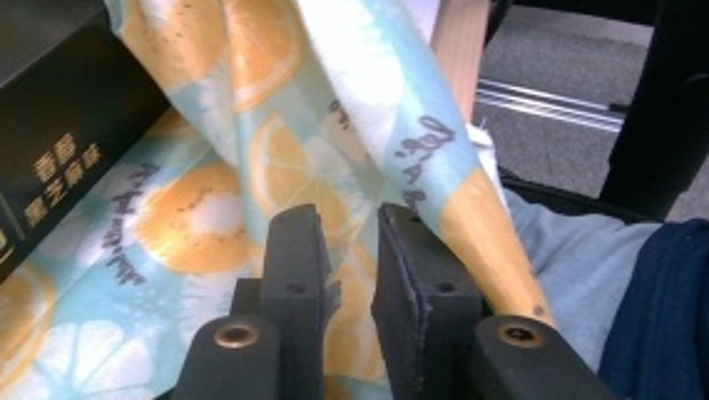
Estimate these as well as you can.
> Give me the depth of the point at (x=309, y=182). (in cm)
about 12.4 cm
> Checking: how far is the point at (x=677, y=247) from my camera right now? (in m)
about 0.307 m
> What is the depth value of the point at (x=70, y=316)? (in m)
about 0.138 m
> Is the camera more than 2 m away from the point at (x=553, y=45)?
no
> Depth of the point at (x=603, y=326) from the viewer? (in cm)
about 28.6 cm
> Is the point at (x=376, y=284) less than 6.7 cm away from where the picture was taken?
no
